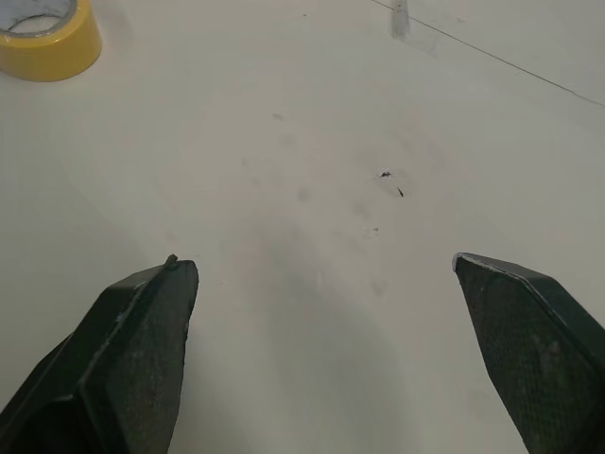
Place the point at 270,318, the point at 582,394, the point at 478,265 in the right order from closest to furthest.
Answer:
the point at 582,394 < the point at 478,265 < the point at 270,318

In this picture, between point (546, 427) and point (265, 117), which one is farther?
point (265, 117)

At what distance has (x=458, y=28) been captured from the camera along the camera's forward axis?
0.236m

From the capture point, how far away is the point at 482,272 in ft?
0.283

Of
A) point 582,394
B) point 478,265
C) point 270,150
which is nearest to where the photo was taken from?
point 582,394

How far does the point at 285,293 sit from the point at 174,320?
0.213 feet

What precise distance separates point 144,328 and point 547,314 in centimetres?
7.2

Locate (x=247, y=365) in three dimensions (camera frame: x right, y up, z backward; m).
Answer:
(-0.018, -0.047, -0.125)

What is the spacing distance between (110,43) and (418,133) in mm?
157

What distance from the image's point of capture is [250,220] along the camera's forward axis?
152 millimetres

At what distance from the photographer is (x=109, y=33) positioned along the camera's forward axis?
0.583ft

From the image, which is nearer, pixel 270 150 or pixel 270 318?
pixel 270 318

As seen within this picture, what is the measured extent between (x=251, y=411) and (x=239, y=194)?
8.3 centimetres

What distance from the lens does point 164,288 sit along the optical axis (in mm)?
78

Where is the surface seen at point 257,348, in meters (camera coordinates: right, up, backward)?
(-0.015, -0.042, -0.129)

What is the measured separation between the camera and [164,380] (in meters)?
0.073

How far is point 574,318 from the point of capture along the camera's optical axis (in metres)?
0.062

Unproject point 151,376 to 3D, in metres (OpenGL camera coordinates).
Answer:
(-0.027, -0.027, -0.067)

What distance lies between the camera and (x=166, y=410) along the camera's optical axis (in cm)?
7.2

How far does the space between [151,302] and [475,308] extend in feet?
0.243

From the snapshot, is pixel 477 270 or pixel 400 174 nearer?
pixel 477 270

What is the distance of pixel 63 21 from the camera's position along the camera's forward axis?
0.515 feet
